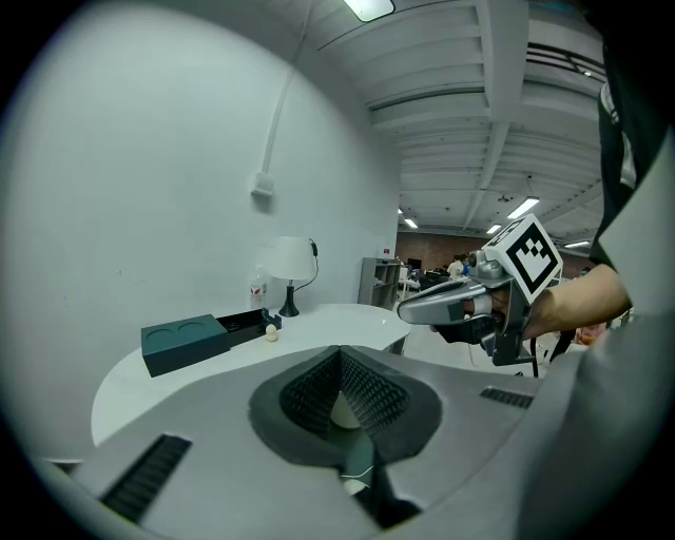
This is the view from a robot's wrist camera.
> Let me know how far beyond the point at <411, 317> the point at <301, 228> sits along the viewing direction.
[A] 111.4 cm
[B] 67.1 cm
[B]
> Check whether the distance from the camera to the point at <211, 315> exceeds 30 cm.
[A] No
[B] Yes
[B]
> Could you figure out which of the point at <219, 305> and the point at <383, 390> is farther away?
[A] the point at <219, 305>
[B] the point at <383, 390>
[A]
